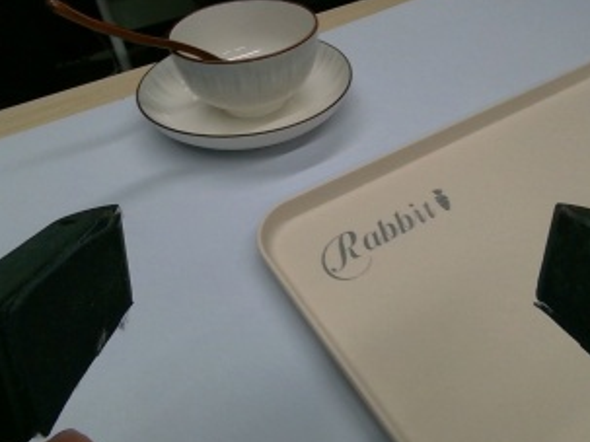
**Point 365,390 closer than point 520,187?**
Yes

**distance camera point 421,400
Answer in inches. Reply in plain English.**
7.6 inches, roughly.

**distance camera point 63,211
Answer in inches. Reply in plain English.**
Roughly 11.8 inches from the viewpoint.

**Nearer to camera: point 433,172, or point 293,378? Reply in plain English.**
Point 293,378 is in front.

**Next, the distance between point 343,80 and point 63,211. Answer in inches. Reply in plain English.**
About 9.2 inches apart.

